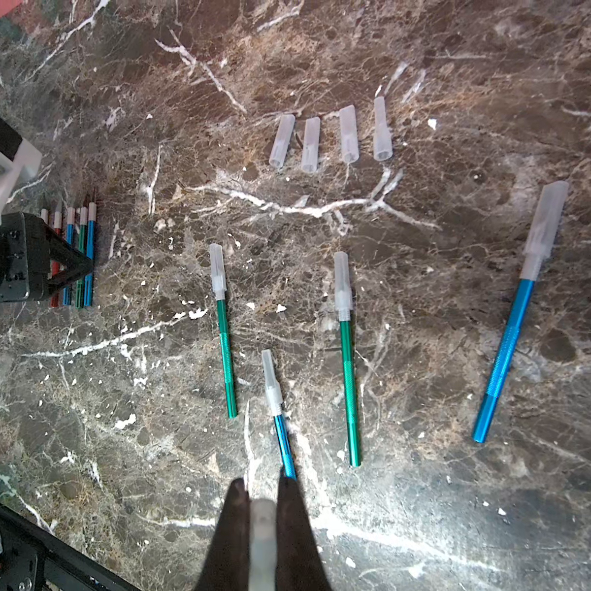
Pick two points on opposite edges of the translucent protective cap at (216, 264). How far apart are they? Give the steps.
Actual size ≈ 4.8 cm
Opposite edges: (215, 243), (220, 300)
Size in pixels = √((220 − 215)² + (300 − 243)²) = 57 px
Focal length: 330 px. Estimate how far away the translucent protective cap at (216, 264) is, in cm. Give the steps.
Distance from the camera = focal length × actual size / size in pixels = 330 × 4.8 / 57 = 27.8 cm
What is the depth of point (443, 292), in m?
0.220
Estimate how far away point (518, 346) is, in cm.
19.8
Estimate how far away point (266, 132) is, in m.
0.296
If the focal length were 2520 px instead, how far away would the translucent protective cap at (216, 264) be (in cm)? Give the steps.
Distance from the camera = focal length × actual size / size in pixels = 2520 × 4.8 / 57 = 212.2 cm
